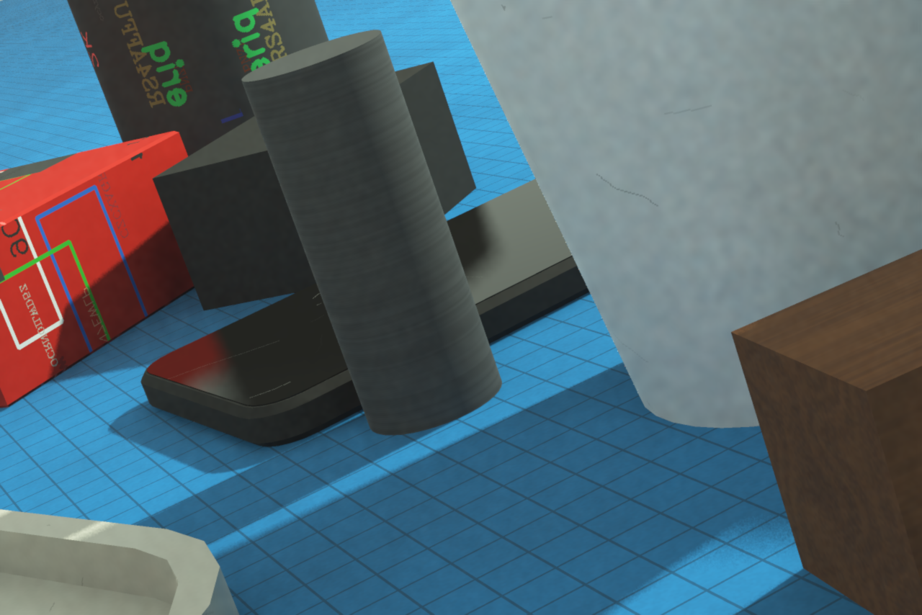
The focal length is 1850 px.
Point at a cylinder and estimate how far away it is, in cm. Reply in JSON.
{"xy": [374, 232], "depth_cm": 30.9}
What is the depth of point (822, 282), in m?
0.260
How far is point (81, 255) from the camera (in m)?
0.450
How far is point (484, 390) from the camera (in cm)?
32.2
